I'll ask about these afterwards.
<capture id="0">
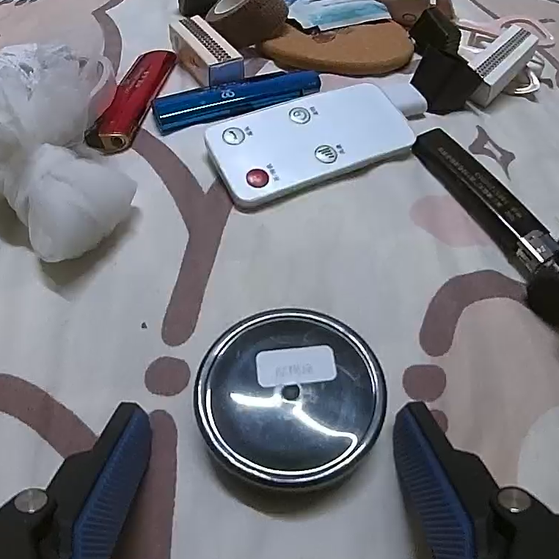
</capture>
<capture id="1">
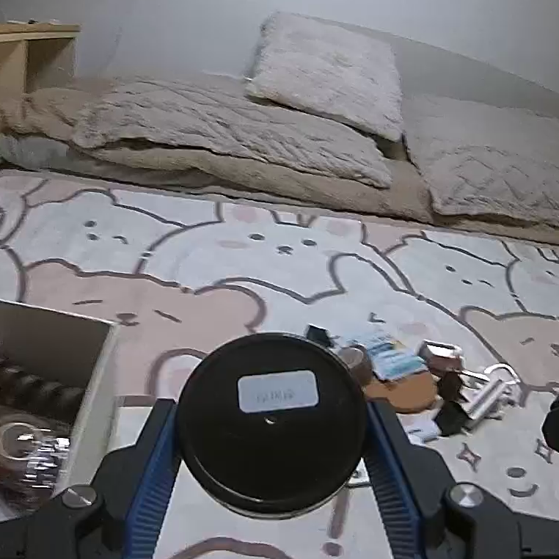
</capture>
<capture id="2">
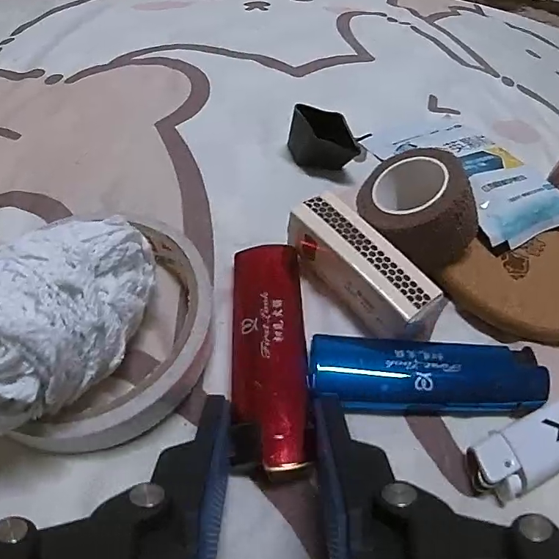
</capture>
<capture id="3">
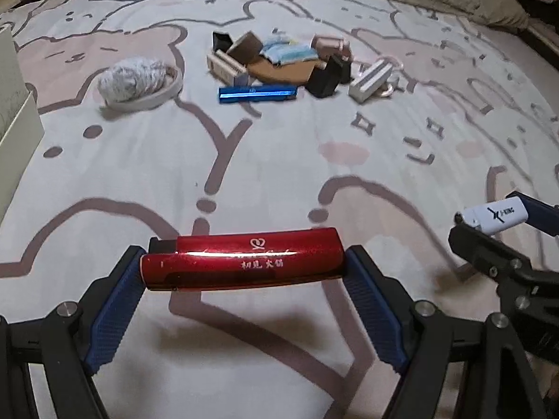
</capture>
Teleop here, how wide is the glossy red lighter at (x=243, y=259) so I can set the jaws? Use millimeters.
22
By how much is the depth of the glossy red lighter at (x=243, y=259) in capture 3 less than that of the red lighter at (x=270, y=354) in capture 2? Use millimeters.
23
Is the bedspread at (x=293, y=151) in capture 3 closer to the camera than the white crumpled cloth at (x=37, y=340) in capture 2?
No
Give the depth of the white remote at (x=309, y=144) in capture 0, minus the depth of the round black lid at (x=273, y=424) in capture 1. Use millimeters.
62
